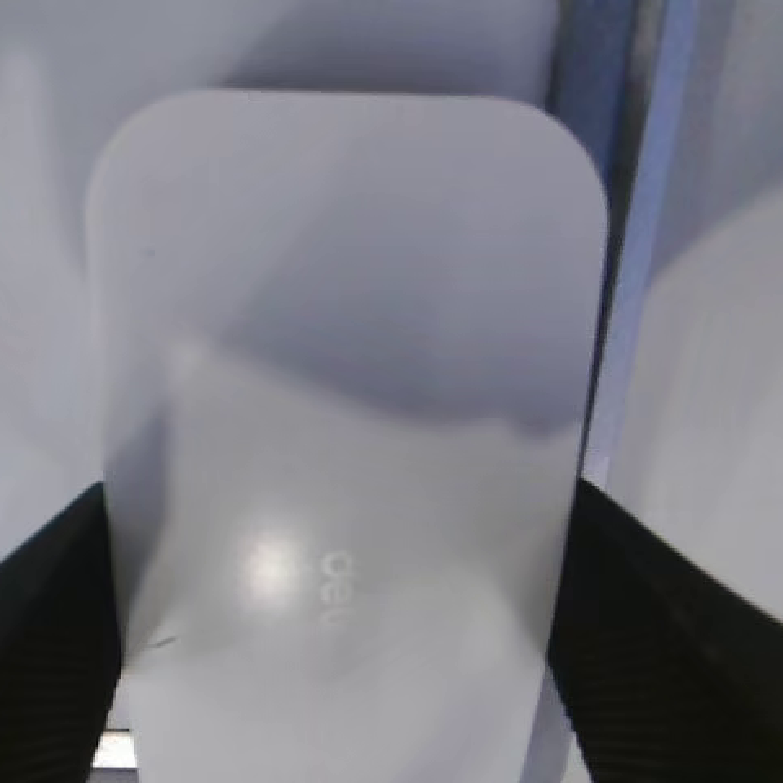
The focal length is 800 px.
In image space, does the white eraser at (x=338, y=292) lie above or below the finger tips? Above.
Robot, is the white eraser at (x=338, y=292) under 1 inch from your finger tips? No.
